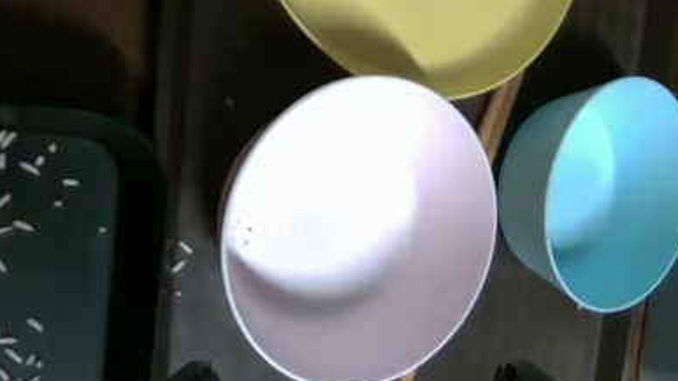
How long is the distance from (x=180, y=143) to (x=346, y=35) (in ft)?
0.274

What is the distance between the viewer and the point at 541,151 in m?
0.265

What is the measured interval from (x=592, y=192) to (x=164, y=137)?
0.245 m

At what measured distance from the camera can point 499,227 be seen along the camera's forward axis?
12.09 inches

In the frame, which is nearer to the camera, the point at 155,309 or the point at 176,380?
the point at 176,380

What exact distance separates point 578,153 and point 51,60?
269 mm

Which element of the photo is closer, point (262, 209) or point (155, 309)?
point (155, 309)

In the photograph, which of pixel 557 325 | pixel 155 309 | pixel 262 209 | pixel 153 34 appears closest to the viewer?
pixel 155 309

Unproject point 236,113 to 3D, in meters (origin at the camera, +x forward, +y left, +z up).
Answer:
(0.231, 0.041, 0.031)

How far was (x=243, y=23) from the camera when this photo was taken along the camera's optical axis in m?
0.227

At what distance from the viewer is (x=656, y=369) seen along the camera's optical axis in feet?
1.242

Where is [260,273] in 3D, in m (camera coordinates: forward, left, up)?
(0.240, 0.032, -0.035)

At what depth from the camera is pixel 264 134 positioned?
7.51 inches

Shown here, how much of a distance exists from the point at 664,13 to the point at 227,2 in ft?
0.914

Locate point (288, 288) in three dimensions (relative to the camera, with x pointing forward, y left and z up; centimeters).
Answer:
(24.8, 2.1, -4.3)

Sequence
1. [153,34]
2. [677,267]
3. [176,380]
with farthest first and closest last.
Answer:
1. [677,267]
2. [153,34]
3. [176,380]

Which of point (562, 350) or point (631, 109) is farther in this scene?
point (562, 350)

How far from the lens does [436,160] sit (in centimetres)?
24.6

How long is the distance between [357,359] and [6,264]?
5.25 inches

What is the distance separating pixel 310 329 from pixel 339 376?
28mm

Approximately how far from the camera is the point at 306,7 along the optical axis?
0.234 metres

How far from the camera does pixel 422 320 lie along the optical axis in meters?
0.244

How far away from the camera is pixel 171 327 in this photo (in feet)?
0.751
